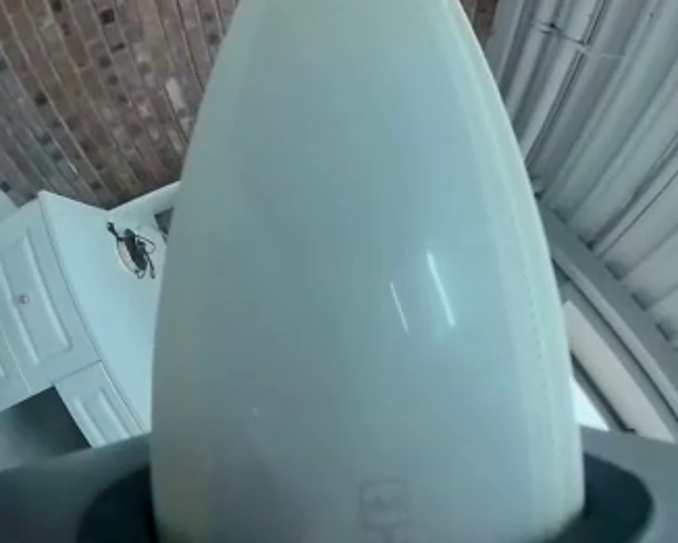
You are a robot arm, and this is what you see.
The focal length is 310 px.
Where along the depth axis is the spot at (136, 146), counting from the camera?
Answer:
Estimated at 96.1 centimetres.
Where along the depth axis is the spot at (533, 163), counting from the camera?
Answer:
Estimated at 168.6 centimetres.
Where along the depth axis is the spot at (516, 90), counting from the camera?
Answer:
Estimated at 117.2 centimetres.
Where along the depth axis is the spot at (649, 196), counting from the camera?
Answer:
Estimated at 107.8 centimetres.
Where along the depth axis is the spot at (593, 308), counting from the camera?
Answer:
Estimated at 146.4 centimetres.
